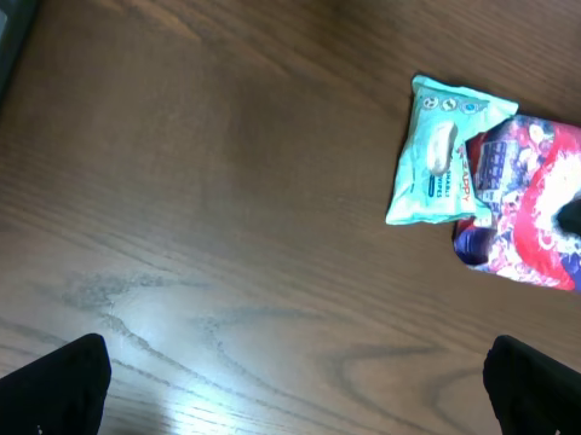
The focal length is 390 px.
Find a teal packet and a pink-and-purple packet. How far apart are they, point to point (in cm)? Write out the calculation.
Teal packet: at (456, 112), depth ≈ 33.5 cm
Pink-and-purple packet: at (545, 162), depth ≈ 30.9 cm
Difference in the image plane ≈ 7.6 cm
Depth difference = 33.5 − 30.9 = 2.6 cm
Distance = √(difference in the image plane² + depth difference²) = √(7.6² + 2.6²) = 8.0 cm
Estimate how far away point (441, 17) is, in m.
0.348
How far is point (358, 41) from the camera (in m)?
0.335
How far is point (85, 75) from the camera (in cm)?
29.6
